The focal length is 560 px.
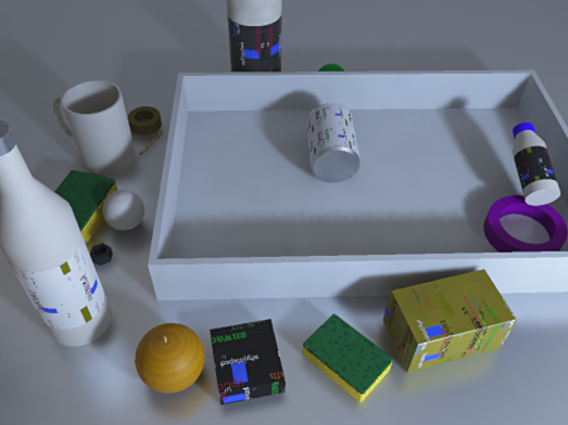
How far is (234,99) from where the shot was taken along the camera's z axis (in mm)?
971

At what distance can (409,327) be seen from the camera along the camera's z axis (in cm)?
62.7

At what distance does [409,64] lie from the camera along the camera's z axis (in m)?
1.100

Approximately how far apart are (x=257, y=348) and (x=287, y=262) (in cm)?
10.6

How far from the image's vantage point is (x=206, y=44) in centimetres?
113.7

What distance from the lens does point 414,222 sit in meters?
0.818

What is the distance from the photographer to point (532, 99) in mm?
948

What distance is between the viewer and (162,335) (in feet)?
2.006

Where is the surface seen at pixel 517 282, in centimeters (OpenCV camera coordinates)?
(29.9, 9.0, 72.3)

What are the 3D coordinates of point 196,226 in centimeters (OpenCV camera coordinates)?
(-12.6, 1.9, 80.7)

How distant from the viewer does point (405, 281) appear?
0.712 metres

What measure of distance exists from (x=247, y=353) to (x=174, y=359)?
0.286 feet

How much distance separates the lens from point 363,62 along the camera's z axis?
1.103 metres

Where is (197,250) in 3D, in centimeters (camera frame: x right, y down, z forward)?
(-12.0, 5.3, 77.7)
